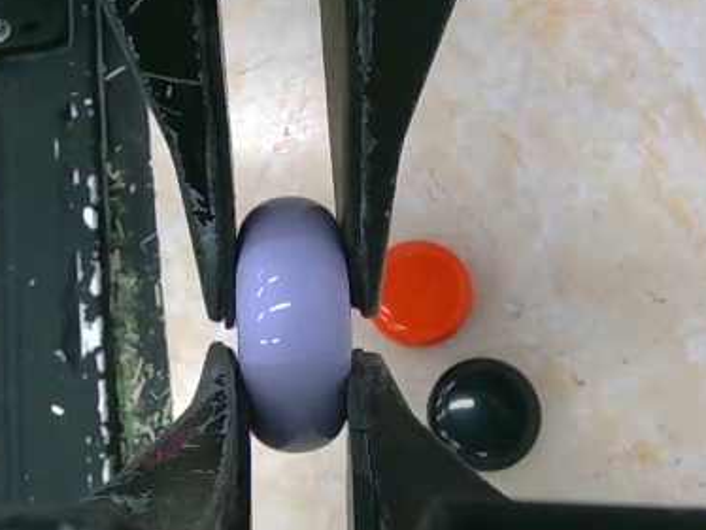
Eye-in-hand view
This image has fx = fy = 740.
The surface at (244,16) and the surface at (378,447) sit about 340 millimeters from each other.
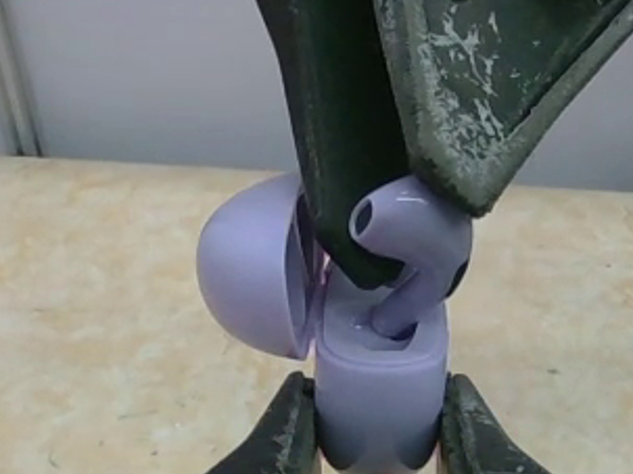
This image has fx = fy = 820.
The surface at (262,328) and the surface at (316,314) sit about 10 millimeters from each other.
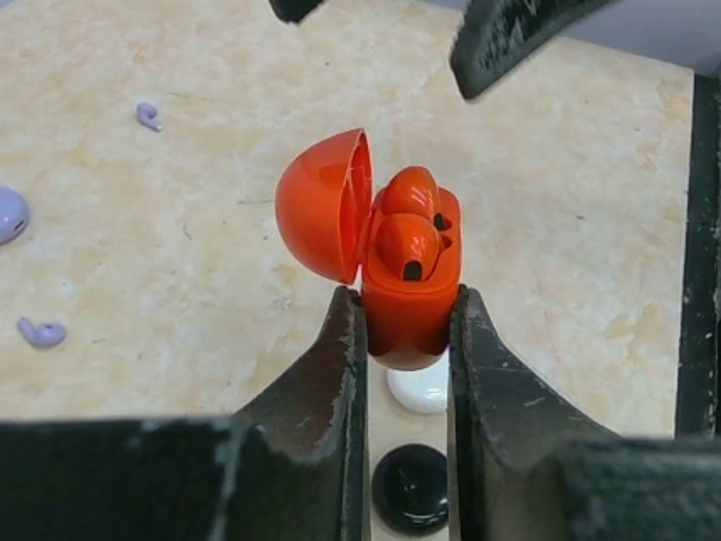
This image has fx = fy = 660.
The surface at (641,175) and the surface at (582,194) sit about 66 millimeters from each other.
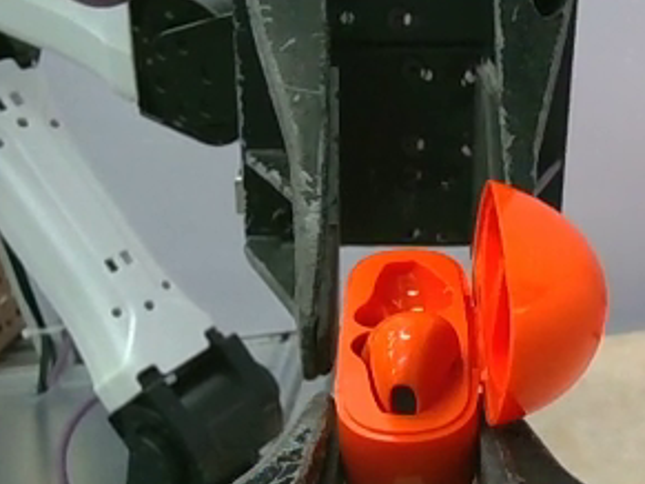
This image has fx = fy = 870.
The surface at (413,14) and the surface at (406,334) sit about 104 millimeters from each other.
